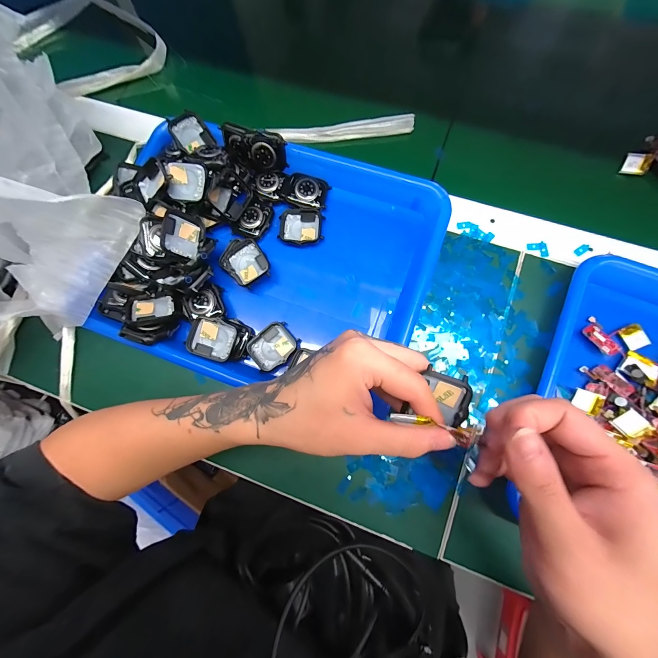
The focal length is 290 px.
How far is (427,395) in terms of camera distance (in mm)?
172

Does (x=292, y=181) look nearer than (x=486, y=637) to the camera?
Yes

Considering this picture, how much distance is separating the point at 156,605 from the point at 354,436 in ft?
0.767

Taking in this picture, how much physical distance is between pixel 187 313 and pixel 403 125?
12.43 inches

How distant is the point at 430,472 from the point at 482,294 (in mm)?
178

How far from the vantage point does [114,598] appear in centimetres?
21.7

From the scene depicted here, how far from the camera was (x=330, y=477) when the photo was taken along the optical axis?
26.9 centimetres

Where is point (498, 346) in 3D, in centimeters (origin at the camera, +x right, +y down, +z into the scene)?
(16.4, 1.7, 27.9)

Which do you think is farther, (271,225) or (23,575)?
(271,225)

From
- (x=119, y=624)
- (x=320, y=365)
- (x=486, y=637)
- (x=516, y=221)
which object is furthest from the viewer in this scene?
(x=486, y=637)

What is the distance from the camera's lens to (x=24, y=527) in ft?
0.654

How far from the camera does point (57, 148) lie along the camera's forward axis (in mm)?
282

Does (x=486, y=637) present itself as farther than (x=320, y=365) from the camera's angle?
Yes

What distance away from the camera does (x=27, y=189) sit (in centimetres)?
22.0

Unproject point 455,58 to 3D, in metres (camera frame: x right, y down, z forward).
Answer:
(0.360, -0.766, 0.816)

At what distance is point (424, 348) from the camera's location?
0.283m

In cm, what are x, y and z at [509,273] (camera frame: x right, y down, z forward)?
(18.3, -5.6, 29.1)

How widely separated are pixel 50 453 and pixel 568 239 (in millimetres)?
500

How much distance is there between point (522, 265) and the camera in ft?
0.957

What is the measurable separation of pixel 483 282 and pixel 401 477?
0.206 metres

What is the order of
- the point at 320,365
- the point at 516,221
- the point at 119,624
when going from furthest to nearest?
the point at 516,221, the point at 119,624, the point at 320,365

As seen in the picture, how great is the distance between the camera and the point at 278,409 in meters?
0.178

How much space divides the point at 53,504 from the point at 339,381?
0.235 meters
